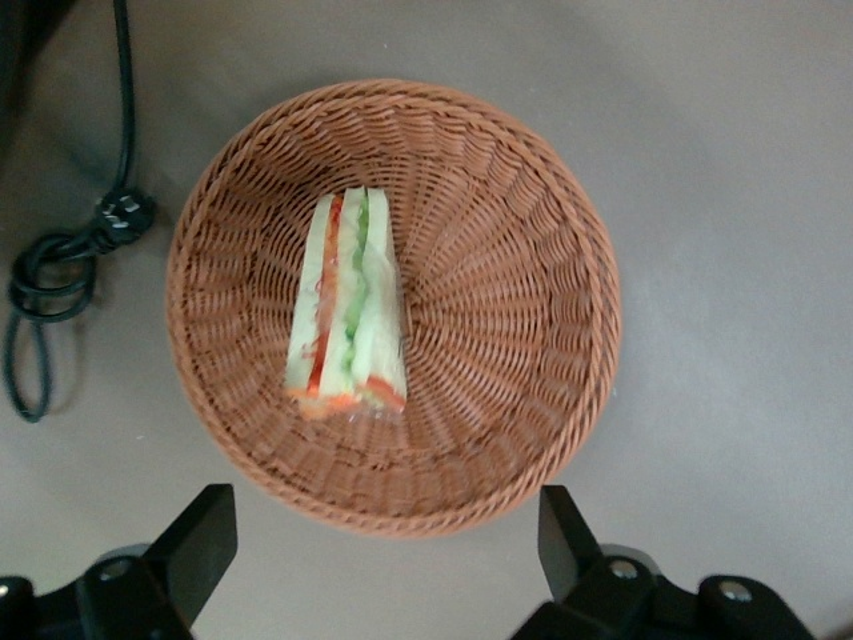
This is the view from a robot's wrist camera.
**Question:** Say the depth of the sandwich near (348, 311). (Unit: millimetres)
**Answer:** Approx. 282 mm

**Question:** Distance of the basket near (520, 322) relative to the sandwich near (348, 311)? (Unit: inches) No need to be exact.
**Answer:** Approx. 5 in

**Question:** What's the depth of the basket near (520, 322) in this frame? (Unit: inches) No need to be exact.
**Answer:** Approx. 14 in

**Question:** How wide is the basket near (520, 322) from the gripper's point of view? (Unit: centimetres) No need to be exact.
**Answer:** Approx. 29 cm

